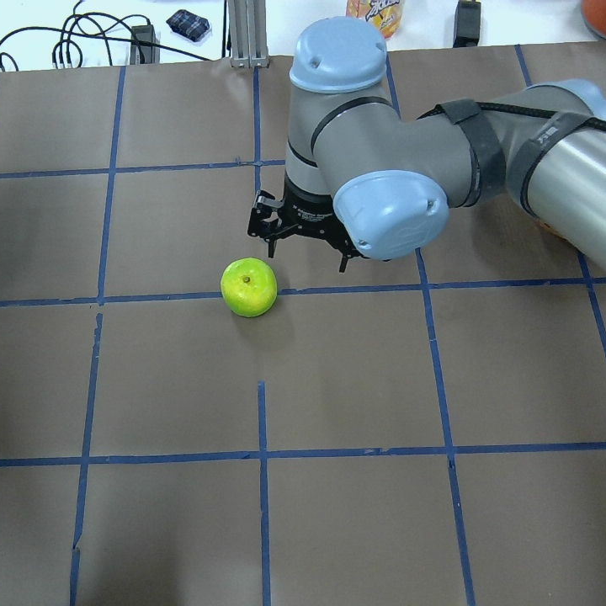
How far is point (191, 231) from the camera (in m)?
0.94
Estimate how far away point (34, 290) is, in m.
0.91
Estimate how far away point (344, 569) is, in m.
0.72
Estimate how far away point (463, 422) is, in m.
0.79
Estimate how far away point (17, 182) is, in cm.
99.5
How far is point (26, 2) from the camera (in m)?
1.29
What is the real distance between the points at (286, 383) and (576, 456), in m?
0.39
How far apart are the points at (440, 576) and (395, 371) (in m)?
0.26
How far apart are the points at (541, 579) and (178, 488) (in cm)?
46.0
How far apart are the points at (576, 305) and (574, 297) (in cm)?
1.5
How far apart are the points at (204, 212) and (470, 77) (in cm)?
53.3
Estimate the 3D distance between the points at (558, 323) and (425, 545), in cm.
36.7
